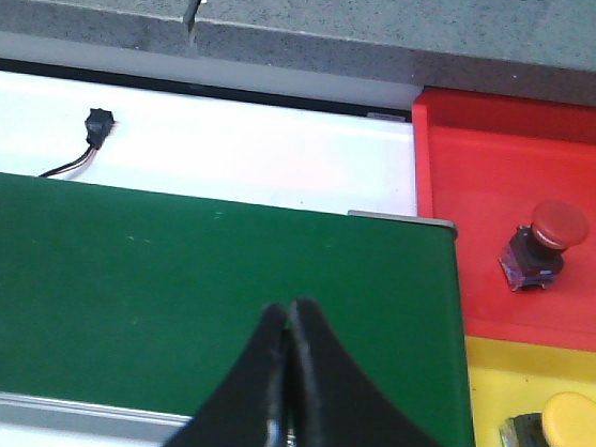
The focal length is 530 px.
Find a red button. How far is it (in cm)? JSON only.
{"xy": [560, 225], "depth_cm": 37.0}
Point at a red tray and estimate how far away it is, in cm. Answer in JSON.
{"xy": [495, 155], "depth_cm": 51.3}
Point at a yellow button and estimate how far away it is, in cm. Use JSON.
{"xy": [577, 426], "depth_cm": 28.8}
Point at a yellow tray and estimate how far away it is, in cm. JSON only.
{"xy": [515, 376], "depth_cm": 38.2}
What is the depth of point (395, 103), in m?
0.529
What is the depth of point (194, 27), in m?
0.466
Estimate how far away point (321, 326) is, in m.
0.098
